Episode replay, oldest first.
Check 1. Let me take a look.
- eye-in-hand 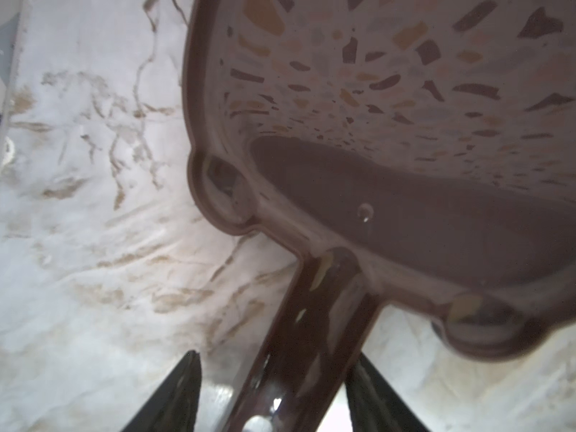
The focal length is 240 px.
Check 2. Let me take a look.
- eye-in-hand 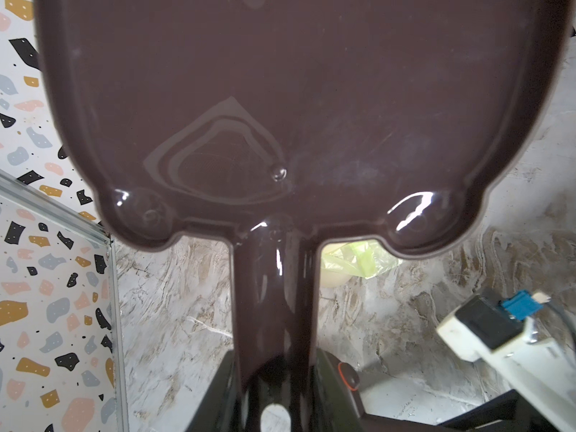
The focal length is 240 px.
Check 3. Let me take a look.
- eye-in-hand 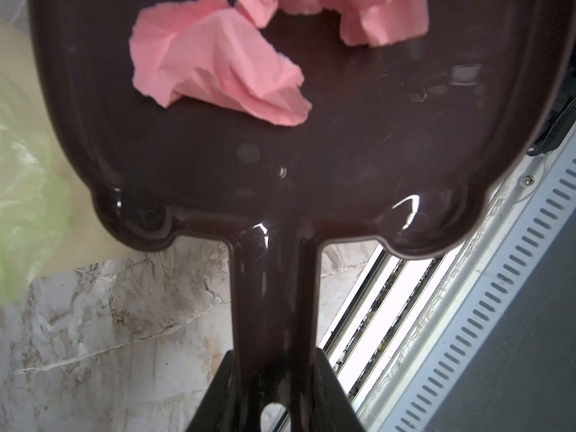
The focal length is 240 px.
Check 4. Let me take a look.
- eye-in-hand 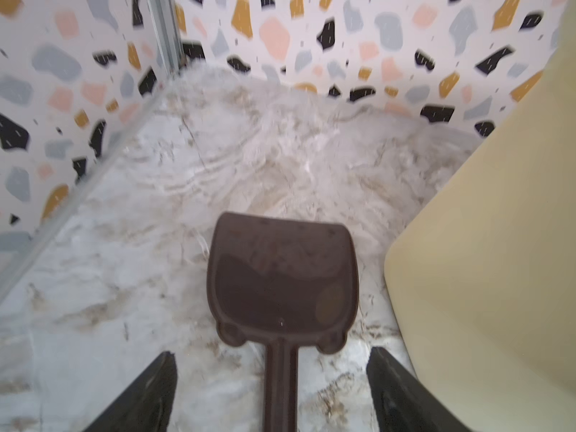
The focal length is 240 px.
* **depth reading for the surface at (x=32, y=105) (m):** 0.274
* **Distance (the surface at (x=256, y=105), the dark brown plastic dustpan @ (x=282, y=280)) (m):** 0.301
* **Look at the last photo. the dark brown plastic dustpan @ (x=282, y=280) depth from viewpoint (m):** 0.254
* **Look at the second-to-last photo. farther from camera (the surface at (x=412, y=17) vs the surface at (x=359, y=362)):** surface at (x=359, y=362)
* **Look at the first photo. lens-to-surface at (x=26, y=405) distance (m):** 0.102
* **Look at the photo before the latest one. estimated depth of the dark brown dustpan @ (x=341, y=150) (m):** 0.079
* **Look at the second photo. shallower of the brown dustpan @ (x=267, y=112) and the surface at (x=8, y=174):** brown dustpan @ (x=267, y=112)
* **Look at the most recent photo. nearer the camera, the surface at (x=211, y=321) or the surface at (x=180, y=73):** surface at (x=211, y=321)
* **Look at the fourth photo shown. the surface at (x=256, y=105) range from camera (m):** 0.428
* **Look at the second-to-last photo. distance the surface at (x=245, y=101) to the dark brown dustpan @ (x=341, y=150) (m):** 0.032
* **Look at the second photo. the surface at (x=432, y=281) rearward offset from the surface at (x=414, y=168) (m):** 0.318
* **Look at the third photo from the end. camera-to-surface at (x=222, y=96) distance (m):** 0.072
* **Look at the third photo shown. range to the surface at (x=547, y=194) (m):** 0.275
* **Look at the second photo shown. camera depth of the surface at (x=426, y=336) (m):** 0.364
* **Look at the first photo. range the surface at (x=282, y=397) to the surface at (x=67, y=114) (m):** 0.138
